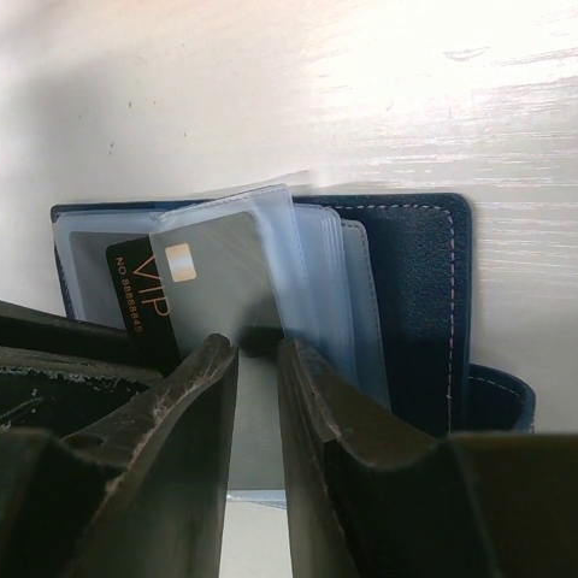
If you had to point to where the card holder at x=453, y=396 isn't, would you point left or right of centre? left
Starting at the middle of the photo, does the path to the card holder at x=453, y=396 head towards or away from the left border? away from
